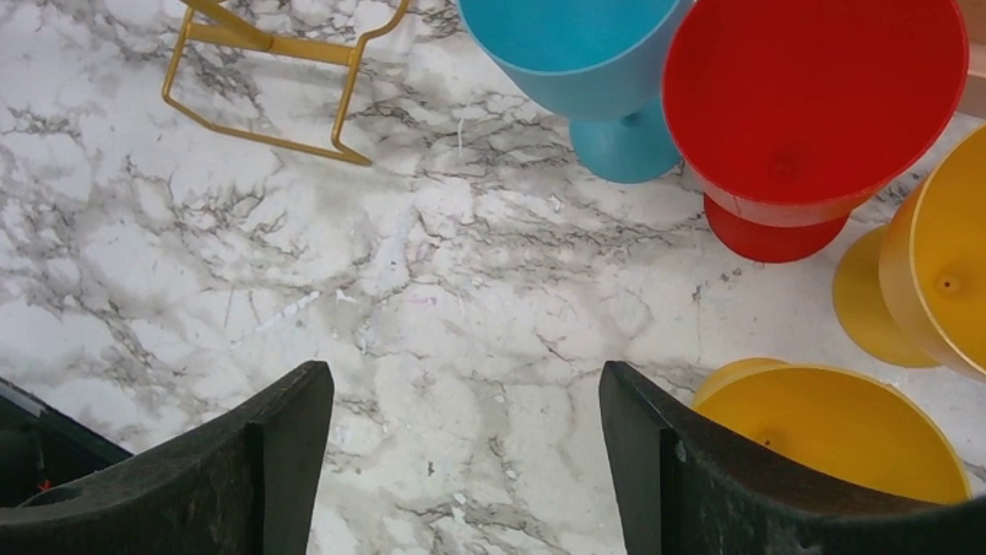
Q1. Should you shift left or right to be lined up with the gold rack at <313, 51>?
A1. Left.

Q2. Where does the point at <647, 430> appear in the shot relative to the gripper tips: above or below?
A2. Below.

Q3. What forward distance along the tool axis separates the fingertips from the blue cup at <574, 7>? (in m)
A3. 0.191 meters.

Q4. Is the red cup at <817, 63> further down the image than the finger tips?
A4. No.

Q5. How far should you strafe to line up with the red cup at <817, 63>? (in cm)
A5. 12.0 centimeters right.

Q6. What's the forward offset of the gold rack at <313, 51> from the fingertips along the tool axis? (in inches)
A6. 11.4 inches.

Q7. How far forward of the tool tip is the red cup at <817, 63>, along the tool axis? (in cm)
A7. 12.0 centimeters.

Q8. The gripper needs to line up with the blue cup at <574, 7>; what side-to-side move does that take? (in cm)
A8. 4.2 centimeters right.

